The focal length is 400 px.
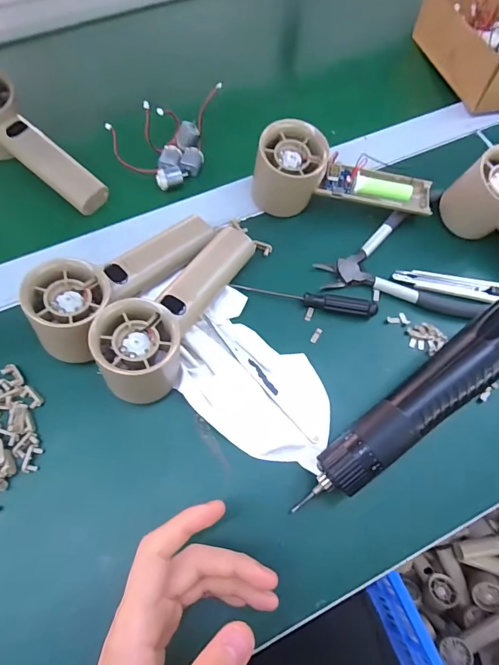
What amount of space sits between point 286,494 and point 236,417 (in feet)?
0.217

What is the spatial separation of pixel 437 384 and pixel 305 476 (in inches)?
4.34

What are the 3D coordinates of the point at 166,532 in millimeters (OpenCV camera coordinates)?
(-45, 109, 208)

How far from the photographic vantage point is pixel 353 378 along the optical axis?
0.320 meters

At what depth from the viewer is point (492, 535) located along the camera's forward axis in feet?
2.525

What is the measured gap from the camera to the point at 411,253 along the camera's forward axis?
36.7 centimetres

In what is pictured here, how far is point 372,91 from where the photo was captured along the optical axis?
50.4cm

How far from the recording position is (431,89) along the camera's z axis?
0.493 m

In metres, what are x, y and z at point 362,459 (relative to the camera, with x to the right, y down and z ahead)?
(0.073, 0.083, 0.258)

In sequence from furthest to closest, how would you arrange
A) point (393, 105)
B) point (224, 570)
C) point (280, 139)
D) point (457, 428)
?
point (393, 105)
point (280, 139)
point (457, 428)
point (224, 570)

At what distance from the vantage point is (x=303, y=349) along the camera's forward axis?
0.324m

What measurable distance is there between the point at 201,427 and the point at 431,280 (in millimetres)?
234

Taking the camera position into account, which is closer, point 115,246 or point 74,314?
point 74,314

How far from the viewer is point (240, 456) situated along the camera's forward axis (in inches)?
11.31

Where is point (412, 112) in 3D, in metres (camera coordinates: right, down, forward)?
(0.178, -0.240, 0.459)

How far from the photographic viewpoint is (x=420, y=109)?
0.463 meters

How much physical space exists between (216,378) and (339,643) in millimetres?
275

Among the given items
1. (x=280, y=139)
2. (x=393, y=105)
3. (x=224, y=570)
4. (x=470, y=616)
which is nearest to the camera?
(x=224, y=570)

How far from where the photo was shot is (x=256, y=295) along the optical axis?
1.098 feet

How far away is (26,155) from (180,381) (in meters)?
0.256

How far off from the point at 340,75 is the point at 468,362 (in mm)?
454

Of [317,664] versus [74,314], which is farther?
[317,664]

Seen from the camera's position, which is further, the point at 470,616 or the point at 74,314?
the point at 470,616
